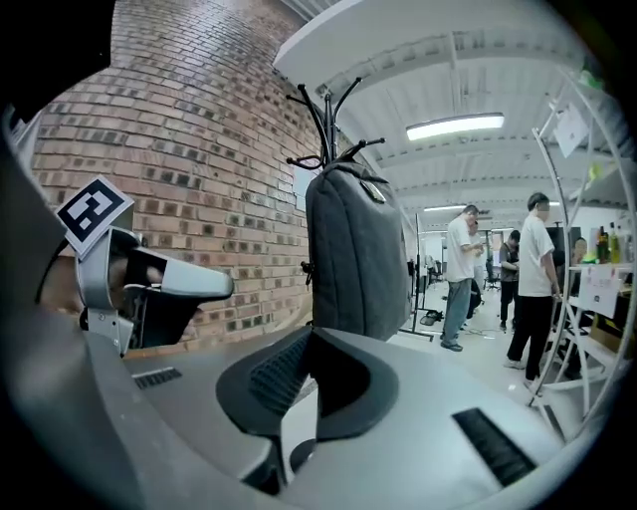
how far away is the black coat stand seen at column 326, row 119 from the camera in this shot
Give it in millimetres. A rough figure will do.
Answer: The camera is separated from the black coat stand seen at column 326, row 119 by 432 millimeters.
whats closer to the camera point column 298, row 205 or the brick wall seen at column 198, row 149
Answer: Of point column 298, row 205 and the brick wall seen at column 198, row 149, the camera is closer to the brick wall seen at column 198, row 149.
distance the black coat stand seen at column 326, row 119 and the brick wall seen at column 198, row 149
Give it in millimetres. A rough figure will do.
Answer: The actual distance between the black coat stand seen at column 326, row 119 and the brick wall seen at column 198, row 149 is close to 536 millimeters.
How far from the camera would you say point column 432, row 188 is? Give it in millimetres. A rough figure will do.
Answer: From the lens, point column 432, row 188 is about 2698 millimeters away.
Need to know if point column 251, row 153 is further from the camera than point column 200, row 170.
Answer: yes
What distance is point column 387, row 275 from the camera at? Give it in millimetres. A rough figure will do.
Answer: The distance between the lens and point column 387, row 275 is 260 millimeters.
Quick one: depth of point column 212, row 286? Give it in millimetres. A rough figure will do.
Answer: The distance between the lens and point column 212, row 286 is 130 millimeters.
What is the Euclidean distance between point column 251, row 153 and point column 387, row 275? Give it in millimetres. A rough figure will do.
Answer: Between point column 251, row 153 and point column 387, row 275, the distance is 812 millimeters.
